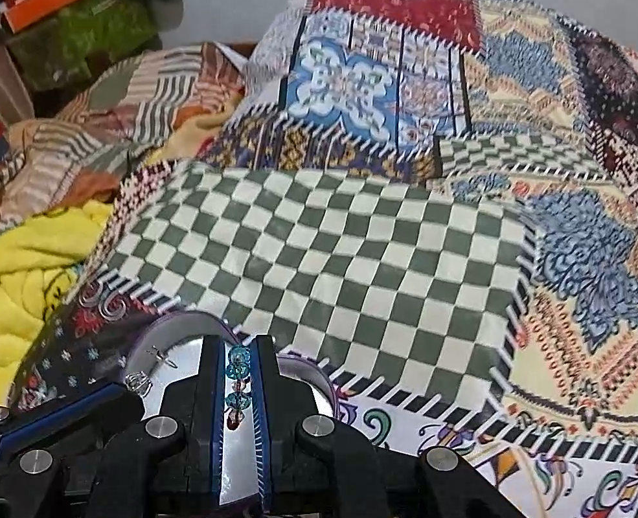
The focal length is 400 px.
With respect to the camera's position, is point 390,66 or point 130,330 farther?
point 390,66

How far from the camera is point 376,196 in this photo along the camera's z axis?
0.234m

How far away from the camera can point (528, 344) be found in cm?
17.2

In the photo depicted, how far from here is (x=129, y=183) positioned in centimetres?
32.3

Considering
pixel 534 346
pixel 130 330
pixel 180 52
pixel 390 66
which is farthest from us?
pixel 180 52

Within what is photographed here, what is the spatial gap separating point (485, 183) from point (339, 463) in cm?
28.0

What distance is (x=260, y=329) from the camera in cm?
20.7

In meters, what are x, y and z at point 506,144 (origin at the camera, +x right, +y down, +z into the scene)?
(0.194, -0.110, 0.361)

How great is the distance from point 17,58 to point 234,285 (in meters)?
1.578

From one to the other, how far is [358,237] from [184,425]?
162mm

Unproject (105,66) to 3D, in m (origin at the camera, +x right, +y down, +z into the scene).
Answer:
(-0.563, -0.541, 0.899)

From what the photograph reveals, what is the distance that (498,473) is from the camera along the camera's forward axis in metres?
0.143

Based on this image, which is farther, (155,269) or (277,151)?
(277,151)

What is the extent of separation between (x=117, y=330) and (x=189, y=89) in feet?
2.340

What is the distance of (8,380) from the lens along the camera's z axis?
25.9 cm

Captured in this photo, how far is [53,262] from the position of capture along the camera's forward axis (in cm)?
31.7

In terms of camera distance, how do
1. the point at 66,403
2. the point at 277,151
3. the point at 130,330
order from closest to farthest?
the point at 66,403 < the point at 130,330 < the point at 277,151

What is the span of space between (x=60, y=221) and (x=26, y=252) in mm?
51

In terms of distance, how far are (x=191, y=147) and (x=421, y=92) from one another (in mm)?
288

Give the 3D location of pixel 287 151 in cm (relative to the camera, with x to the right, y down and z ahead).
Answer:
(-2.8, -10.5, 38.2)

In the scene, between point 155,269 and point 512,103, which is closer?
point 155,269

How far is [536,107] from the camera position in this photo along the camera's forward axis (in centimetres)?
40.0

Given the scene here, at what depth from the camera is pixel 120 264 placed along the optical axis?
8.98 inches
